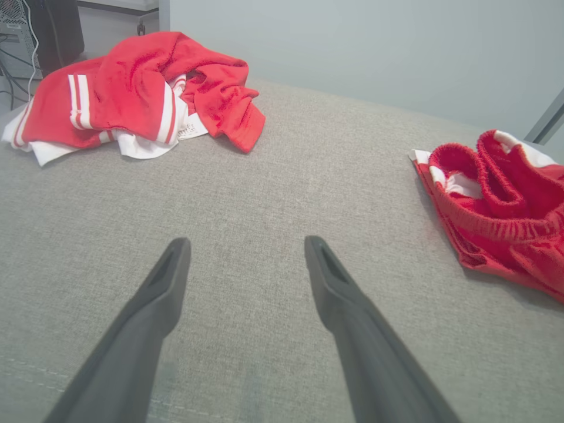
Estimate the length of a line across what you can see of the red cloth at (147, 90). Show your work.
Real size ≈ 20.7 cm
Edges: (38, 88), (258, 93)
Size in the image = √((258 - 38)² + (93 - 88)²) = 220 px
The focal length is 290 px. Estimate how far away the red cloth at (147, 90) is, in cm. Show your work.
Depth = focal length × real size / size in the image = 290 × 20.7 / 220 = 27.3 cm
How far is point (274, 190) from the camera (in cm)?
23.7
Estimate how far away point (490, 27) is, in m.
0.588
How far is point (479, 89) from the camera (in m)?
0.669
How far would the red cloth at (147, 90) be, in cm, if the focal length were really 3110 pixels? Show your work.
Depth = focal length × real size / size in the image = 3110 × 20.7 / 220 = 292.6 cm
